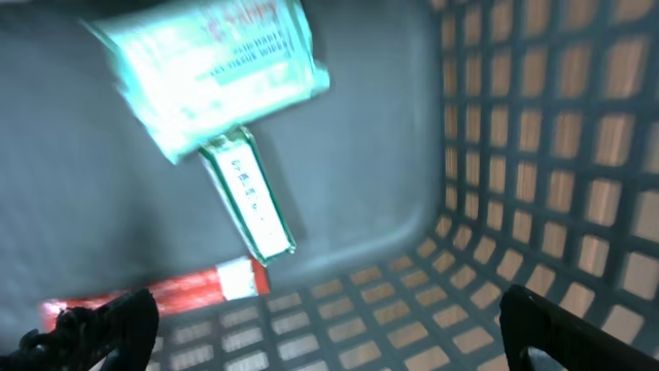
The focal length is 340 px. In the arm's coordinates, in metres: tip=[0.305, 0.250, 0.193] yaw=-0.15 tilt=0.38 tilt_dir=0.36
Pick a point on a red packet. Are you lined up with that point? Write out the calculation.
Red packet: pixel (232, 281)
Going straight down, the gripper lands at: (256, 173)
Offset right in the picture ≈ -0.023 m
Offset up in the picture ≈ -0.089 m
Picture right, in the arm's axes = (cos(yaw), sin(yaw)) = (cos(-0.15), sin(-0.15)) = (0.989, -0.149)
Picture up, in the arm's axes = (-sin(yaw), cos(yaw)) = (0.149, 0.989)
Move = offset right × picture right + offset up × picture up = -0.023 × (0.989, -0.149) + (-0.089) × (0.149, 0.989) = (-0.036, -0.085) m
Goal = tip + move = (0.305, 0.250) + (-0.036, -0.085) = (0.269, 0.165) m
Distance to move = √((-0.036)² + (-0.085)²) = 0.092 m
Lined up (within 0.02 m)? 0.092 ≥ 0.02, so no
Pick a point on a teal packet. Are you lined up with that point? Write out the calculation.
Teal packet: pixel (232, 160)
Going straight down, the gripper lands at: (256, 173)
Offset right in the picture ≈ -0.017 m
Offset up in the picture ≈ 0.011 m
Picture right, in the arm's axes = (cos(yaw), sin(yaw)) = (cos(-0.15), sin(-0.15)) = (0.989, -0.149)
Picture up, in the arm's axes = (-sin(yaw), cos(yaw)) = (0.149, 0.989)
Move = offset right × picture right + offset up × picture up = -0.017 × (0.989, -0.149) + 0.011 × (0.149, 0.989) = (-0.015, 0.013) m
Goal = tip + move = (0.305, 0.250) + (-0.015, 0.013) = (0.290, 0.263) m
Distance to move = √((-0.015)² + 0.013²) = 0.01985 m
Lined up (within 0.02 m)? 0.01985 < 0.02, so yes
